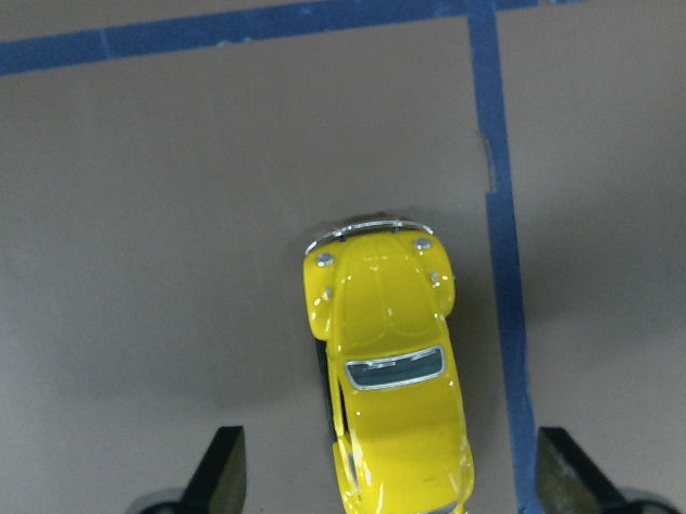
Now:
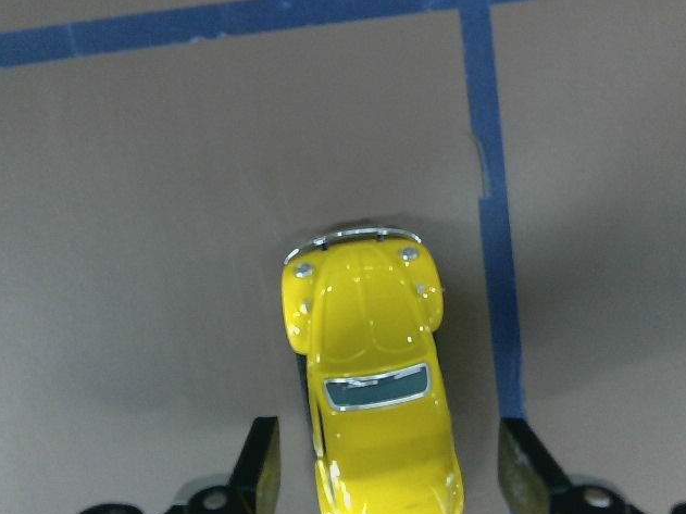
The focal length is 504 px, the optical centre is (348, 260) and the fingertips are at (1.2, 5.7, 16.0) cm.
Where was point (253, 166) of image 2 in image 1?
[275, 163]
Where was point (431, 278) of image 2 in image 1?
[443, 267]
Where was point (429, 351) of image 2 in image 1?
[443, 335]
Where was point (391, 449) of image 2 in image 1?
[408, 426]
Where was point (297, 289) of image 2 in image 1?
[318, 277]
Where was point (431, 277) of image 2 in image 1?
[443, 266]
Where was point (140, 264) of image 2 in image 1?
[168, 256]
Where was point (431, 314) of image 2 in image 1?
[443, 301]
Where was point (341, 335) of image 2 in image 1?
[361, 320]
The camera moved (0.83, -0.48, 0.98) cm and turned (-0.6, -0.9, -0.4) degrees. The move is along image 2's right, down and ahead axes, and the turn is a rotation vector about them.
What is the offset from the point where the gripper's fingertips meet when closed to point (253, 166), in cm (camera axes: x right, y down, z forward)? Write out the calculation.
Same point in image 1: (275, 163)
Lens distortion: small
With the camera's turn undone = (275, 163) rotated by (0.6, 0.9, 0.4) degrees = (284, 157)
Shift in x = 284 - 253 = 31 px
Pixels from centre = 284 - 348 = -64 px
Depth = (focal length * move right - pixels from centre * move ahead) / shift = (504 * 0.83 - (-64) * 0.98) / 31 = (418.32 - (-62.72)) / 31 = 481.04 / 31 = 15.5 cm
Right of the camera = (x - centre x) * depth / focal length = (253 - 348) * 15.5 / 504 = -2.9 cm
Down from the camera = (y - centre y) * depth / focal length = (166 - 260) * 15.5 / 504 = -2.9 cm
Offset = (right, down, depth) - fingertips = (-2.9, -2.9, 15.5) - (1.2, 5.7, 16.0) = (-4.1, -8.6, -0.5) cm
Between the fingers? no
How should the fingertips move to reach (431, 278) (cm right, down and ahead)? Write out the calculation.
Same point in image 1: (443, 267)
Lens distortion: small
With the camera's turn undone = (443, 267) rotated by (0.6, 0.9, 0.4) degrees = (451, 262)
Shift in x = 451 - 431 = 20 px
Pixels from centre = 451 - 348 = 103 px
Depth = (focal length * move right - pixels from centre * move ahead) / shift = (504 * 0.83 - 103 * 0.98) / 20 = (418.32 - 100.94) / 20 = 317.38 / 20 = 15.9 cm
Right of the camera = (x - centre x) * depth / focal length = (431 - 348) * 15.9 / 504 = 2.6 cm
Down from the camera = (y - centre y) * depth / focal length = (278 - 260) * 15.9 / 504 = 0.6 cm
Offset = (right, down, depth) - fingertips = (2.6, 0.6, 15.9) - (1.2, 5.7, 16.0) = (1.4, -5.1, -0.1) cm
Between the fingers? no
